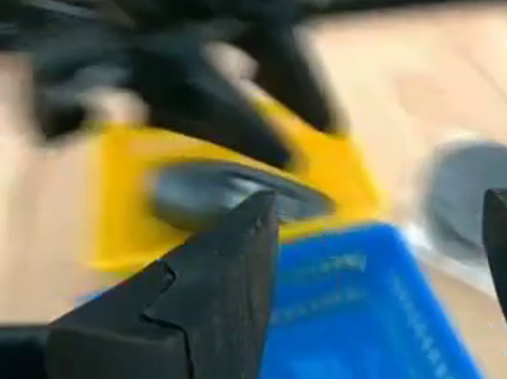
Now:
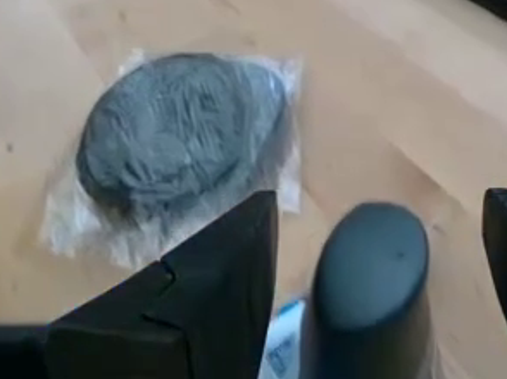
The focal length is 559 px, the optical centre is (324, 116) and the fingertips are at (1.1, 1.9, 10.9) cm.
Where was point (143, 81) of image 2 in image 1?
[473, 156]
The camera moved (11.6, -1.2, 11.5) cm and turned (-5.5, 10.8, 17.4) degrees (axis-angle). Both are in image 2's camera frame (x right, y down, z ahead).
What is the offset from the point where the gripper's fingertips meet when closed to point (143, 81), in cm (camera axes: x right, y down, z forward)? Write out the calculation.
Match in image 1: (473, 156)
Lens distortion: small
Corrected for the turn = (473, 156) rotated by (5.5, -10.8, -17.4) degrees = (363, 73)
Shift in x = 363 - 143 = 220 px
Pixels from centre = 363 - 324 = 39 px
Depth = (focal length × move right - pixels from centre × move ahead) / shift = (559 × 11.6 - 39 × 11.5) / 220 = (6484.4 - 448.5) / 220 = 6035.9 / 220 = 27.4 cm
Right of the camera = (x - centre x) × depth / focal length = (143 - 324) × 27.4 / 559 = -8.9 cm
Down from the camera = (y - centre y) × depth / focal length = (81 - 116) × 27.4 / 559 = -1.7 cm
From the fingertips = (right, down, depth) - fingertips = (-8.9, -1.7, 27.4) - (1.1, 1.9, 10.9) = (-10.0, -3.6, 16.5) cm
Between the fingers? no
